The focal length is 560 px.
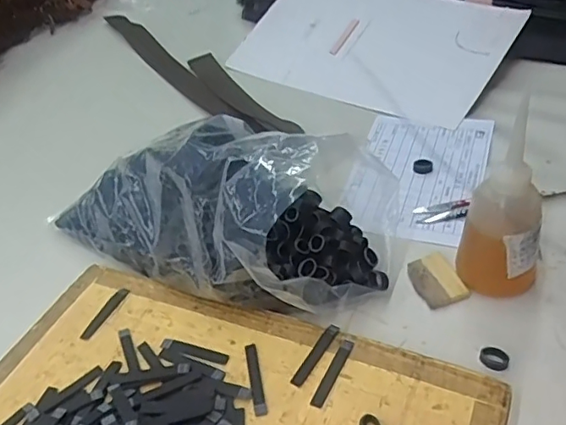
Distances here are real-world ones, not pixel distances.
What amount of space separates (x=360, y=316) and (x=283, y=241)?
0.304ft

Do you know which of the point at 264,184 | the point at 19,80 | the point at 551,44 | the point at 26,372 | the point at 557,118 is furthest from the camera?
the point at 19,80

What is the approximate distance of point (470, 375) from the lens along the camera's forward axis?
406 mm

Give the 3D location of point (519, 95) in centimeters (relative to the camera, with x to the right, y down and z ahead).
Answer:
(30.9, -15.3, 71.7)

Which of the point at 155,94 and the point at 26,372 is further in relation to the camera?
the point at 155,94

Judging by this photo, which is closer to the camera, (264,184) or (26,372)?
(264,184)

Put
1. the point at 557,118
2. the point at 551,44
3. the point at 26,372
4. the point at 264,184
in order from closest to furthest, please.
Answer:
the point at 264,184, the point at 26,372, the point at 557,118, the point at 551,44

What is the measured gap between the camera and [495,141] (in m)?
0.641

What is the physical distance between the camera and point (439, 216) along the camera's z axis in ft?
1.809

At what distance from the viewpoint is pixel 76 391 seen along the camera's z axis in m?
0.434

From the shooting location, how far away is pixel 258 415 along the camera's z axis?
0.403 m

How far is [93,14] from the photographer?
1.041m

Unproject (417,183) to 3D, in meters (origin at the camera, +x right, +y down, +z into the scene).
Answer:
(0.145, -0.031, 0.594)

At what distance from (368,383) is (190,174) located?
0.677ft

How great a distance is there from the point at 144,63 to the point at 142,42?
0.071 meters

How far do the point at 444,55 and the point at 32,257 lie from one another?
0.599 m

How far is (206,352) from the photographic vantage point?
0.449 metres

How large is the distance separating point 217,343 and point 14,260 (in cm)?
30.8

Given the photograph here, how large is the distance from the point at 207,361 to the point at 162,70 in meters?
0.541

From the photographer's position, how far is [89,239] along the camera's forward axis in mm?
566

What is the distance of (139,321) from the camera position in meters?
0.484

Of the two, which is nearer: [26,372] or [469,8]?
[26,372]

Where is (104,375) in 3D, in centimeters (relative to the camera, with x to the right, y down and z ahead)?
(-14.1, 12.9, 44.2)
